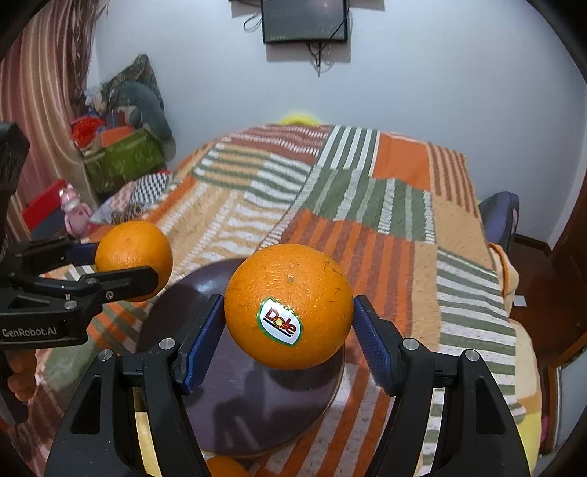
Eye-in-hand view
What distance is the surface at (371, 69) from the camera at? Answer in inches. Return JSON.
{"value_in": 31}

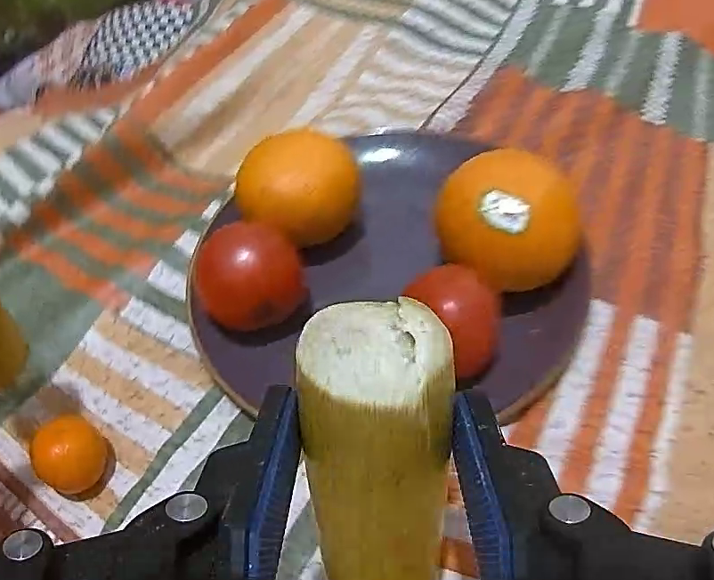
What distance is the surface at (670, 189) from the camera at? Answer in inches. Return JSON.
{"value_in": 12}

